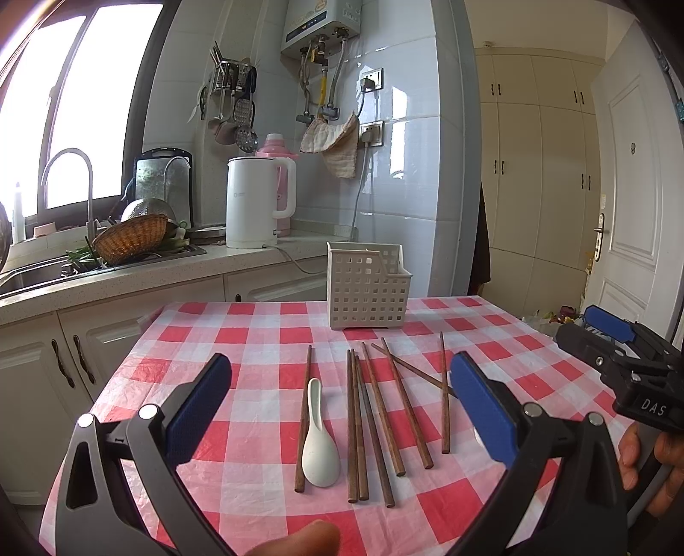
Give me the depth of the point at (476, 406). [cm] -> 8.4 centimetres
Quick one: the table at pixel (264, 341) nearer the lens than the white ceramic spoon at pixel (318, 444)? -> no
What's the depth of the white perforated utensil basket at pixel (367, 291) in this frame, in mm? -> 456 millimetres
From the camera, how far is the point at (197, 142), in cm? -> 85.6 centimetres
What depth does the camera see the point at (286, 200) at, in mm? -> 710 millimetres
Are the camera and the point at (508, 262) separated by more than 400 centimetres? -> no
